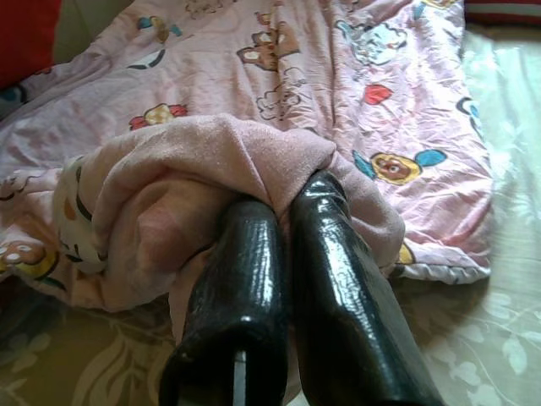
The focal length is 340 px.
the point at 94,346 or the point at 261,57 nearer camera = point at 94,346
closer: the point at 523,128 or the point at 188,235 = point at 188,235
the point at 405,43 depth from viewpoint (centimetres) = 74.0
